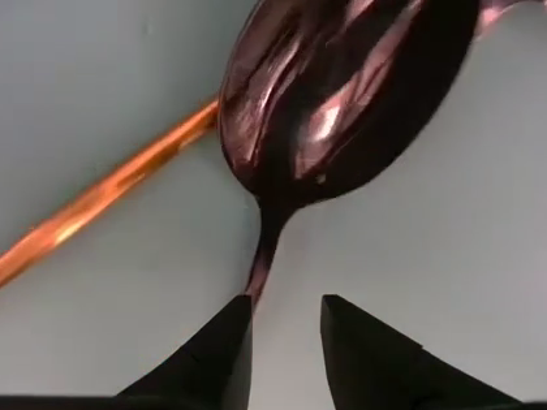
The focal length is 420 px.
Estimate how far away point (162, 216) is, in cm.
10.4
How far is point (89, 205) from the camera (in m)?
0.101
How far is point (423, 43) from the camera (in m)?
0.081
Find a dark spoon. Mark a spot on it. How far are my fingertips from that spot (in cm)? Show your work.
Where the fingertips would meet: at (285, 312), depth: about 11.0 cm
Dark spoon: at (345, 91), depth: about 8.4 cm
Ahead = object depth - fingertip depth = 8.4 - 11.0 = -2.6 cm
Right of the fingertips: about 1.0 cm
Down from the fingertips: about -4.8 cm
Straight-line distance = sqrt(ahead^2 + right^2 + down^2) = sqrt((-2.6)^2 + 1.0^2 + (-4.8)^2) = 5.5 cm
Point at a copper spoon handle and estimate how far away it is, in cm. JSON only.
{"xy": [29, 250], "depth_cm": 10.6}
